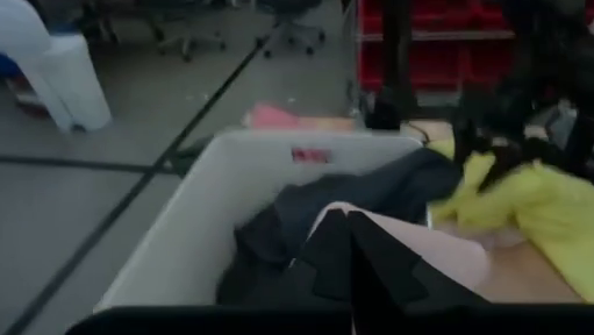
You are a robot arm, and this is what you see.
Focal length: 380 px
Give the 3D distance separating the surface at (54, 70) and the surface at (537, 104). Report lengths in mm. 2678 mm
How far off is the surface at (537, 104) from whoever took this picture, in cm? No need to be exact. 45 cm
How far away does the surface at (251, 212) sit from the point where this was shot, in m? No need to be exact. 0.64 m
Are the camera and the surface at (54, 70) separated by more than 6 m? nope
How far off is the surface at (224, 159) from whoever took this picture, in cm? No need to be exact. 57 cm
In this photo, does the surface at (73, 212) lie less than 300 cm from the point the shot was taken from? yep
